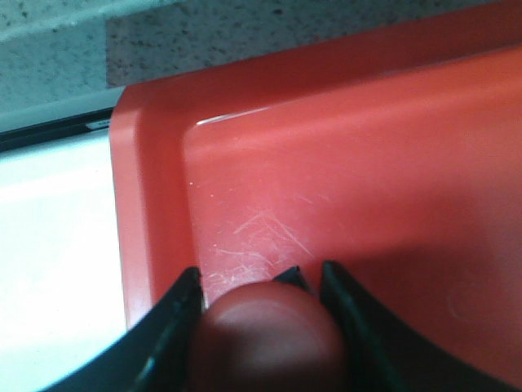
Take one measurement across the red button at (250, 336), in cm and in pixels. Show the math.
True size: about 3.3 cm
Opposite edges: (193, 336), (341, 336)
Size in the image = 341 - 193 = 148 px
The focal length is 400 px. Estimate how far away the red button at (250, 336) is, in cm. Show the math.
Distance from the camera = focal length * true size / size in the image = 400 * 3.3 / 148 = 8.9 cm
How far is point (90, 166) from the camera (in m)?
0.212
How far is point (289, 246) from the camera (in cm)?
18.6
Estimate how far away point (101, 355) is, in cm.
7.4
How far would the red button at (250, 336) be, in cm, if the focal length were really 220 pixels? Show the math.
Distance from the camera = focal length * true size / size in the image = 220 * 3.3 / 148 = 4.9 cm
